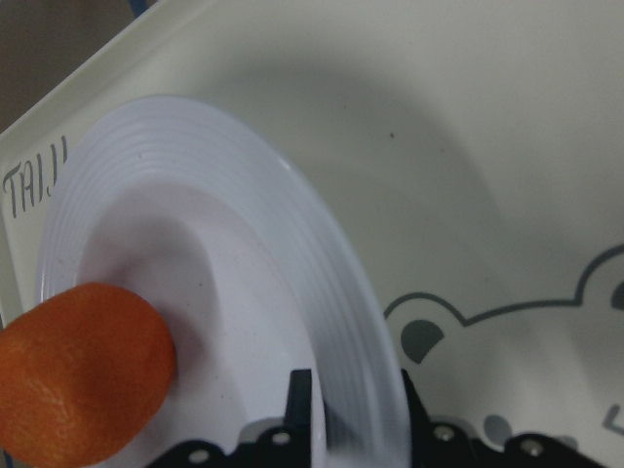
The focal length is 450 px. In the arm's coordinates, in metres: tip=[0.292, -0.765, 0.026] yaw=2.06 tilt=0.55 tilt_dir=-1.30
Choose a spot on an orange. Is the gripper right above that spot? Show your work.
Orange: at (88, 360)
Going straight down, the gripper lands at: (369, 381)
Error right in the image ≈ -0.086 m
Error up in the image ≈ 0.013 m
Image right, in the arm's axes = (cos(yaw), sin(yaw)) = (cos(2.06), sin(2.06)) = (-0.470, 0.883)
Image up, in the arm's axes = (-sin(yaw), cos(yaw)) = (-0.883, -0.470)
Move = error right × image right + error up × image up = -0.086 × (-0.470, 0.883) + 0.013 × (-0.883, -0.470) = (0.029, -0.082) m
New position = tip + move = (0.292, -0.765) + (0.029, -0.082) = (0.321, -0.847) m
Distance to move = √(0.029² + (-0.082)²) = 0.087 m
Lined up (within 0.02 m)? 0.087 ≥ 0.02, so no
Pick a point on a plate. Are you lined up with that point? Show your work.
Plate: at (174, 207)
Going straight down, the gripper lands at: (369, 381)
Error right in the image ≈ -0.068 m
Error up in the image ≈ 0.070 m
Image right, in the arm's axes = (cos(yaw), sin(yaw)) = (cos(2.06), sin(2.06)) = (-0.470, 0.883)
Image up, in the arm's axes = (-sin(yaw), cos(yaw)) = (-0.883, -0.470)
Move = error right × image right + error up × image up = -0.068 × (-0.470, 0.883) + 0.070 × (-0.883, -0.470) = (-0.030, -0.093) m
New position = tip + move = (0.292, -0.765) + (-0.030, -0.093) = (0.262, -0.858) m
Distance to move = √((-0.030)² + (-0.093)²) = 0.098 m
Lined up (within 0.02 m)? 0.098 ≥ 0.02, so no
